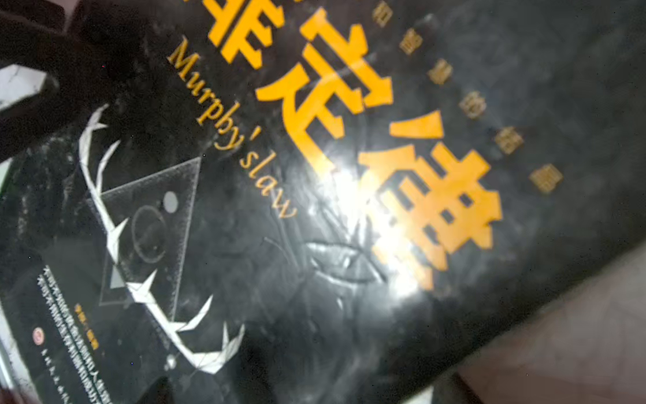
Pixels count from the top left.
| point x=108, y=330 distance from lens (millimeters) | 134 |
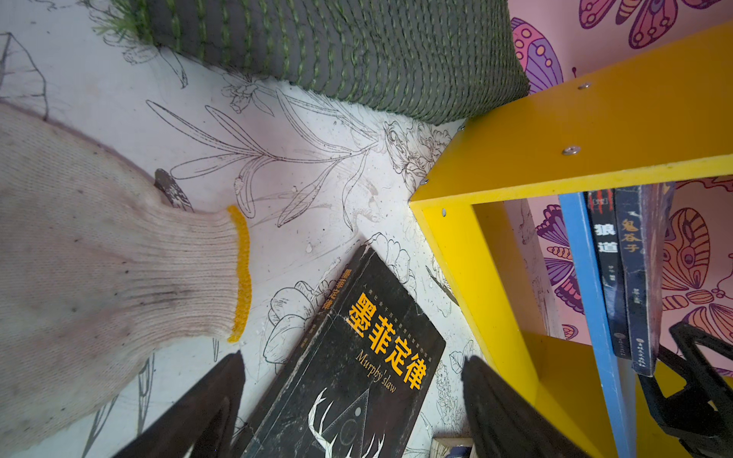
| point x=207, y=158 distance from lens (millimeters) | 160 |
